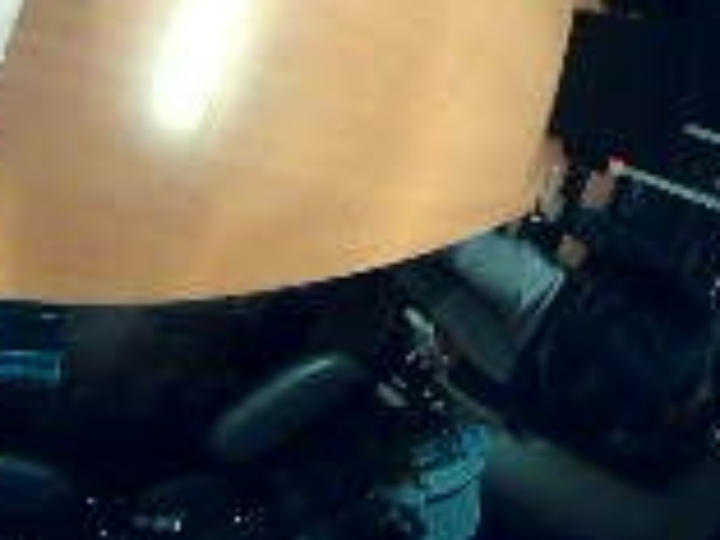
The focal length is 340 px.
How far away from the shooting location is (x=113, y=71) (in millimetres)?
115

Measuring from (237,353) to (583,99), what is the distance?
1645mm

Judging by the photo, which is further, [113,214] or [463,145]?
[463,145]

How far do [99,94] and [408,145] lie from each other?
0.883 feet

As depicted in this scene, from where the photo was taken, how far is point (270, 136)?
0.670ft

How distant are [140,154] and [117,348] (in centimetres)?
137.2

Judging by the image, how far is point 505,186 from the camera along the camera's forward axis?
2.015 ft

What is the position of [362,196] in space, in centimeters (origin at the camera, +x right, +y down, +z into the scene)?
(0.3, -6.4, 31.3)

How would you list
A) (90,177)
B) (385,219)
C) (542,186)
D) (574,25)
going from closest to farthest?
1. (90,177)
2. (385,219)
3. (574,25)
4. (542,186)

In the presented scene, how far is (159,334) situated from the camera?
129.3cm

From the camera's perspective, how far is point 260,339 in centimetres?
173.7

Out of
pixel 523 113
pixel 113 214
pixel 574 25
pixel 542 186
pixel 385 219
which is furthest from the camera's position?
pixel 542 186

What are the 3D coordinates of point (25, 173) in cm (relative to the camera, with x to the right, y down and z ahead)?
(-16.0, -2.7, 11.8)

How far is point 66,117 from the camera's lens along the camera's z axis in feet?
0.378

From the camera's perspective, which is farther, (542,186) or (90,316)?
(90,316)

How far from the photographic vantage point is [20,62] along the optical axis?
8.4cm

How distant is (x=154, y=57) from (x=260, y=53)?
0.209 feet

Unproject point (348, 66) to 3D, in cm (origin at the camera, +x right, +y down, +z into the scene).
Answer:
(-0.3, -13.7, 21.3)

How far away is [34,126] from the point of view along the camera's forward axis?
10.7 cm

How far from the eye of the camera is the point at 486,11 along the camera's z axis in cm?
30.5

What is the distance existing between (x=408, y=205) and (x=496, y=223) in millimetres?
360

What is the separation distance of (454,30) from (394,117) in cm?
11.2

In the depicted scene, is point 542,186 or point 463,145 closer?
point 463,145
